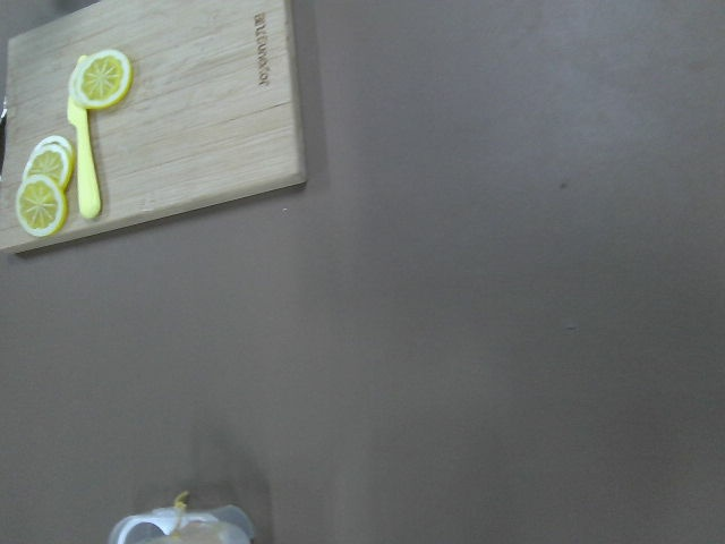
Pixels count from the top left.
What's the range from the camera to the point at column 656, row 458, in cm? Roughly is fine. Estimated at 31 cm.
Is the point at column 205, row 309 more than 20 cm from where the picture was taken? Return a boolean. True
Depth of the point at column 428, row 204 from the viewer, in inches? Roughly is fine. Approximately 15 in.
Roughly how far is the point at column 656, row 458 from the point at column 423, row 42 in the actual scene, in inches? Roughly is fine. About 13 in, straight-line.
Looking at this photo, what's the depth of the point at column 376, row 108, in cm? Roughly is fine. The depth is 41 cm.
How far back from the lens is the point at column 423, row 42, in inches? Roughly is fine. It's 16 in away.
